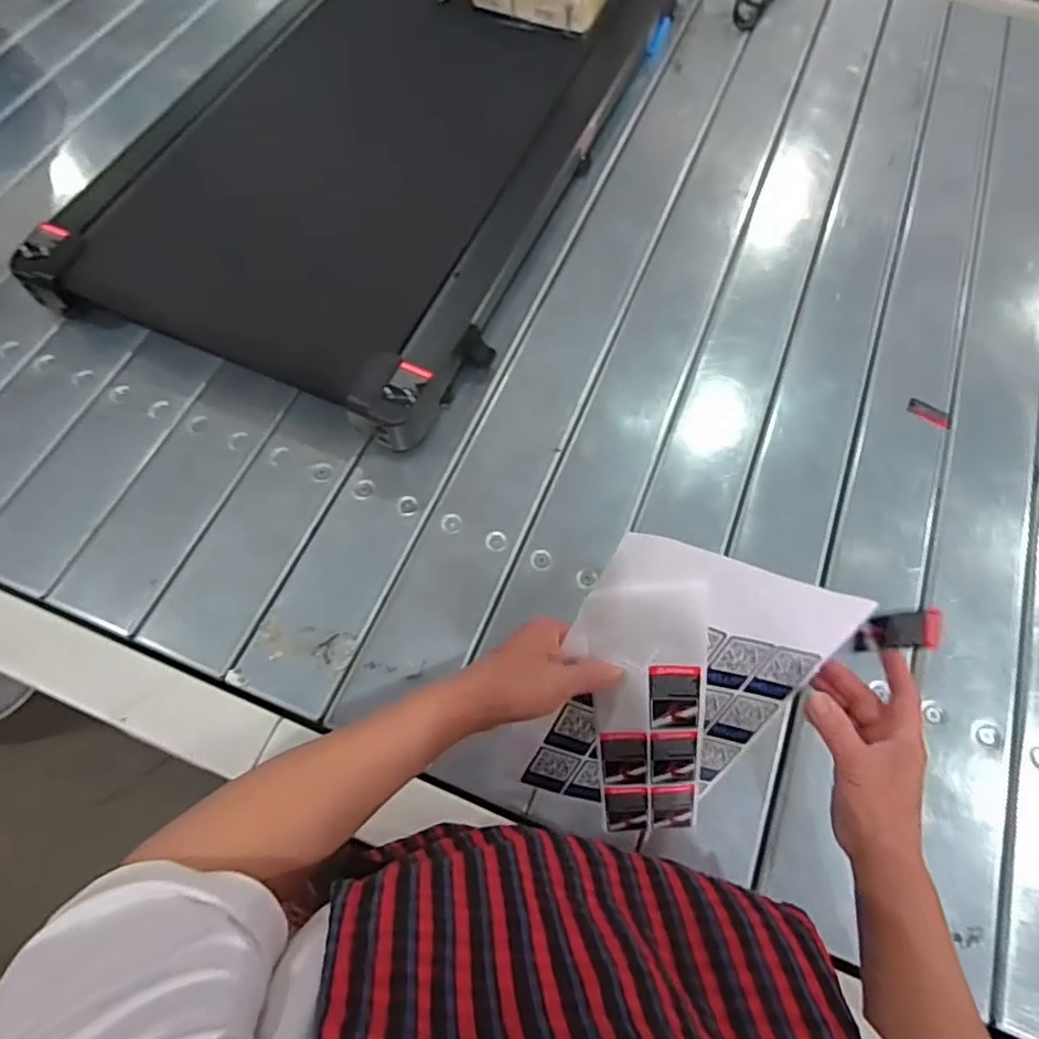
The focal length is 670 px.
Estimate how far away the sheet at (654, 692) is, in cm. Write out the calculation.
Endpoints: (646, 585), (646, 828)
Real span ≈ 18.0 cm
Span in pixels = 828 - 585 = 243 px
Distance = focal length * real span / span in pixels = 670 * 18.0 / 243 = 49.6 cm
